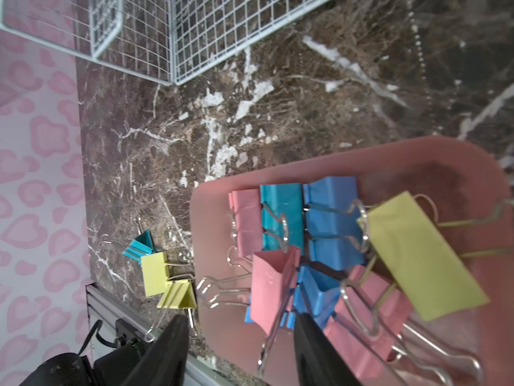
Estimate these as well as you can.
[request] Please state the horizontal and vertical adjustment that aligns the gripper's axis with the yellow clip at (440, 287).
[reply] To point right at the yellow clip at (440, 287), I need to shift 3.4 inches right and 0.6 inches up.
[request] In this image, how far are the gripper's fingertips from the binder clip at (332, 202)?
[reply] Straight-line range from the fingertips to the binder clip at (332, 202): 3.3 inches.
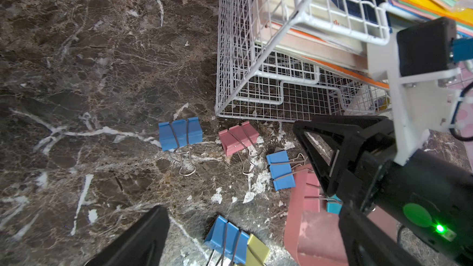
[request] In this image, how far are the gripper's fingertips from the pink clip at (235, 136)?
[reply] Straight-line range from the fingertips to the pink clip at (235, 136): 6.3 inches.
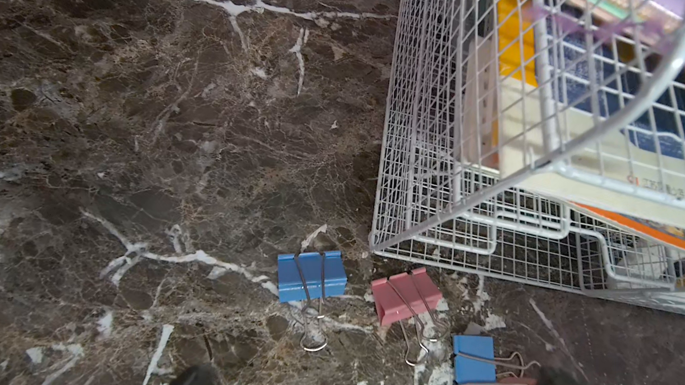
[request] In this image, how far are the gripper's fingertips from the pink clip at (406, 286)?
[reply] Straight-line range from the fingertips to the pink clip at (406, 286): 7.5 inches.
